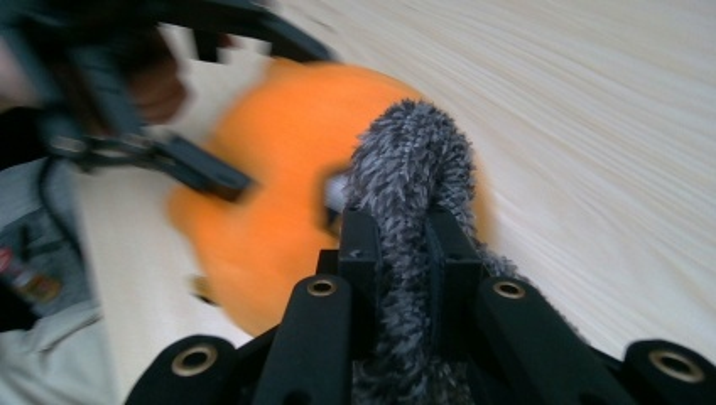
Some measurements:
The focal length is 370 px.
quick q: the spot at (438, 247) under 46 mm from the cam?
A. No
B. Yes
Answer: A
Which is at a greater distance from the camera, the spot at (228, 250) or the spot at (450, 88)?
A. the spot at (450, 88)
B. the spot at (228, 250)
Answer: A
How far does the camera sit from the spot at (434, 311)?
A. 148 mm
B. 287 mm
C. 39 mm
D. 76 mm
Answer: D
